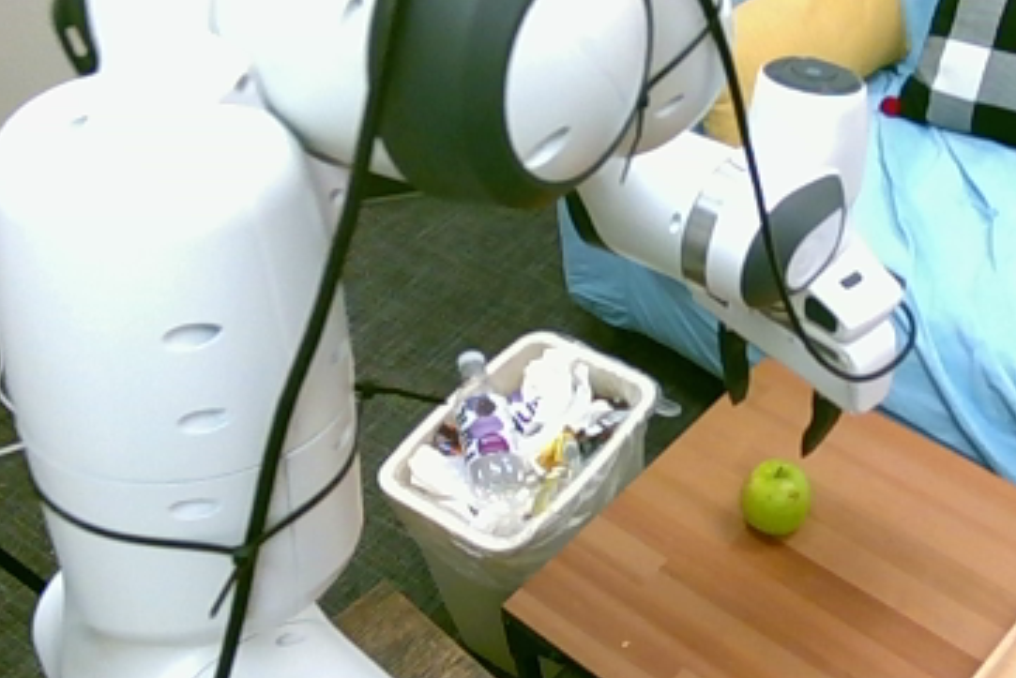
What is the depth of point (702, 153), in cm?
74.9
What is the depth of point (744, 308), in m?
0.936
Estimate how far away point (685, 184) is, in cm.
73.8
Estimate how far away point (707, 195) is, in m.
0.729
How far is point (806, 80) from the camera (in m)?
0.749
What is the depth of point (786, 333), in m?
0.907
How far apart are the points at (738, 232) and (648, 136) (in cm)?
18.0
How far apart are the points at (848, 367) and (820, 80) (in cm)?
22.1
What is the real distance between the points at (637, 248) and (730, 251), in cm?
7.9
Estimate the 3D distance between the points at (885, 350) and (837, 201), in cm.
15.1
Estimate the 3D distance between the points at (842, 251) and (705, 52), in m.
0.341
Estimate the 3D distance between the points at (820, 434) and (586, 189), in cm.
32.7
